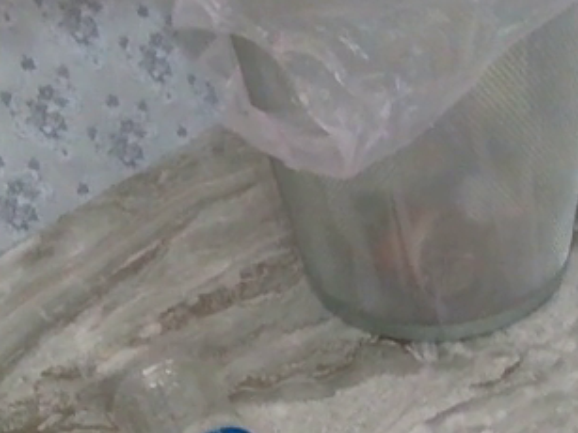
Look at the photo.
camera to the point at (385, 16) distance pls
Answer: 13.0 in
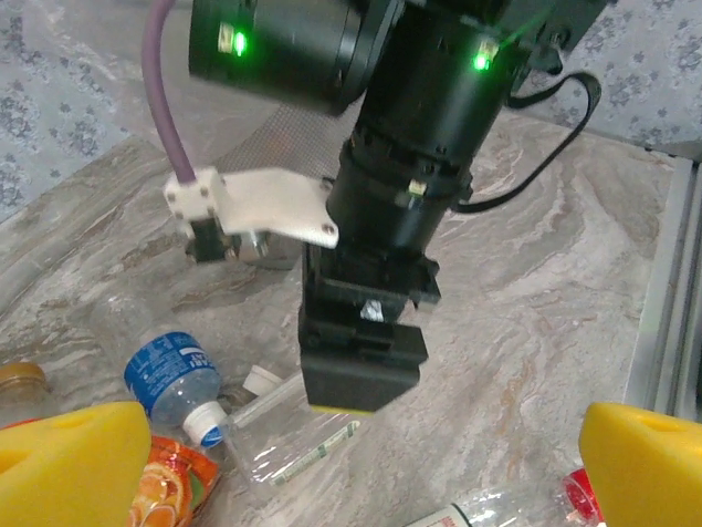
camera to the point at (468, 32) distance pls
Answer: 5.9 in
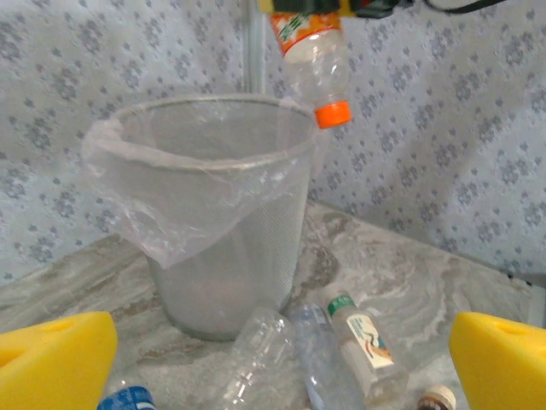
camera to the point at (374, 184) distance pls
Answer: 30.3 in
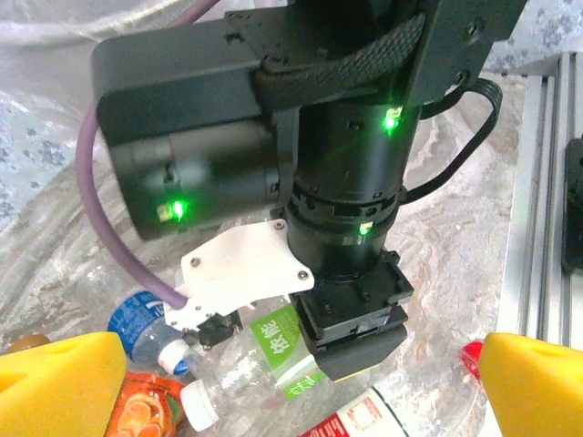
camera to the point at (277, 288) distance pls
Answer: 7.4 in
